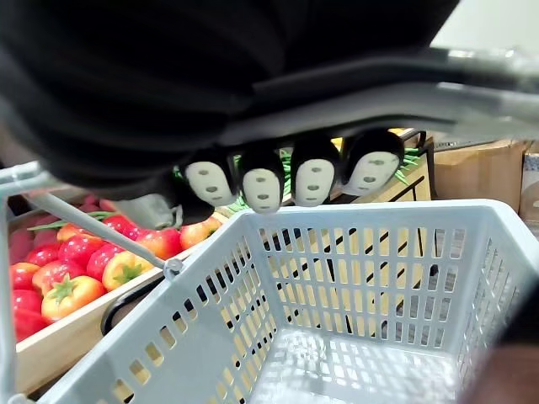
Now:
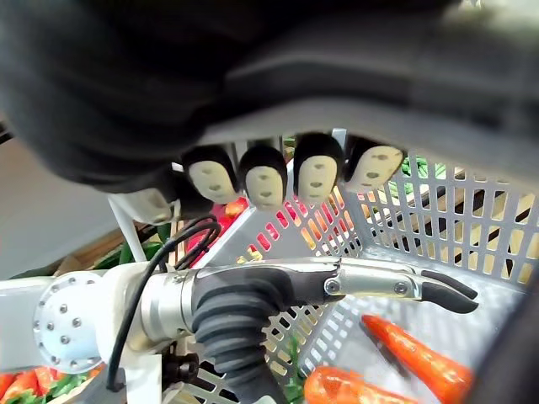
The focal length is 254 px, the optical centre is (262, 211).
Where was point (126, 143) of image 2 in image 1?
on the gripper
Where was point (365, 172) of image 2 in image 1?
on the gripper
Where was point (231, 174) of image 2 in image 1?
on the gripper
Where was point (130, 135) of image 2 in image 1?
on the gripper
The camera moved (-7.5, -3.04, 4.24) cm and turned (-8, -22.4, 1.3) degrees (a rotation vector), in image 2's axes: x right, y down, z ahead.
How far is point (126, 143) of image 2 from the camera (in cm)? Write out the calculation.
Same point in image 1: it moves with the camera, so can't triangulate
Depth ≈ 5.9 cm
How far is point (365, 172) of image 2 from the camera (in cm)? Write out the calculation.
Same point in image 1: it moves with the camera, so can't triangulate
Depth ≈ 8.2 cm
